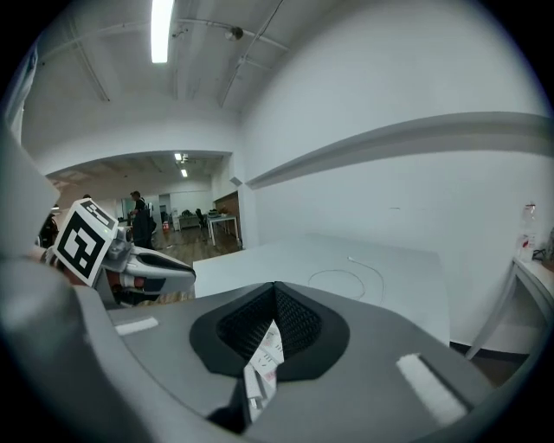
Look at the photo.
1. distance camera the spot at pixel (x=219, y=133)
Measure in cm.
roughly 233.8 cm
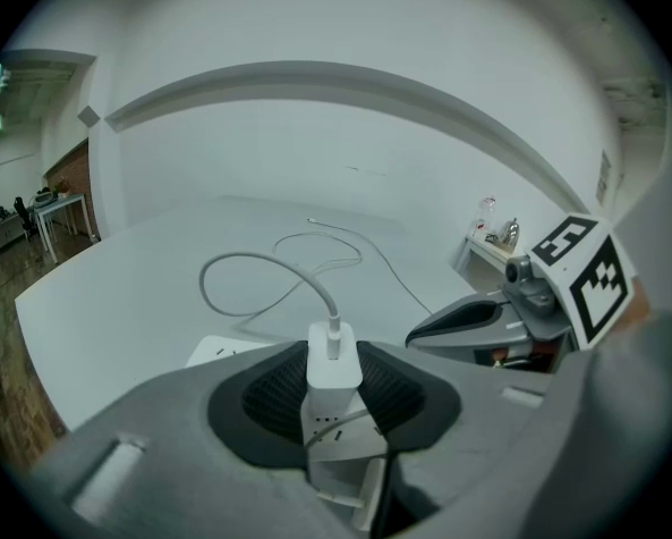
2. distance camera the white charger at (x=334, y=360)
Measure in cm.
roughly 9.7 cm
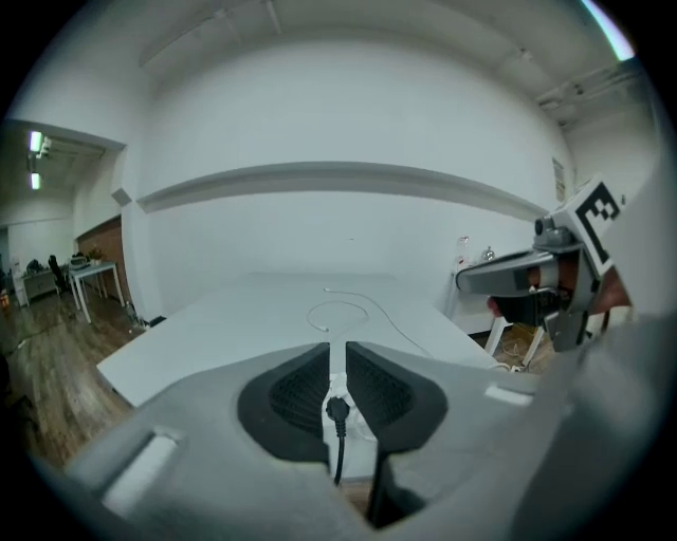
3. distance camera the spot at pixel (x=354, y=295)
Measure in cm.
roughly 72.5 cm
